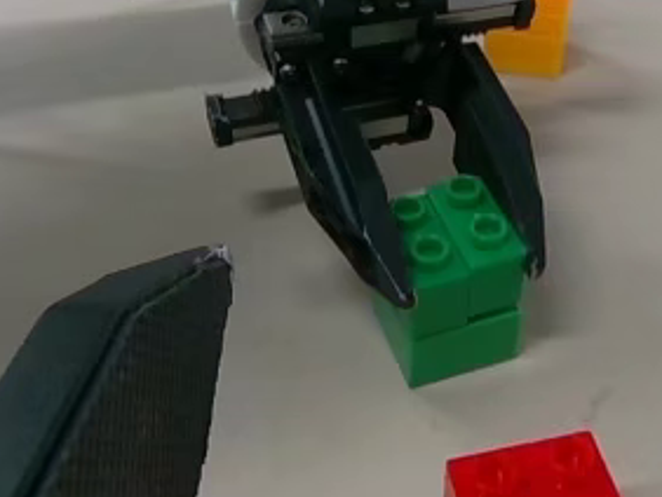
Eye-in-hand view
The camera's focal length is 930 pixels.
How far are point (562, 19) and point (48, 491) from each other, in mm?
About 296 millimeters.
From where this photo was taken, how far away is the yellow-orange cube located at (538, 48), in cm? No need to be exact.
It's 33 centimeters away.
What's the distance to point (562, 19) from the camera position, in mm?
The camera is 325 millimeters from point (562, 19).
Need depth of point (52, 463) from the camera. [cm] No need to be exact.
Roughly 7 centimeters from the viewpoint.
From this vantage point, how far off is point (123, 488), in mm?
Maybe 75 millimeters.
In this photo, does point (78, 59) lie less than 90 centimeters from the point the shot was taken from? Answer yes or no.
Yes
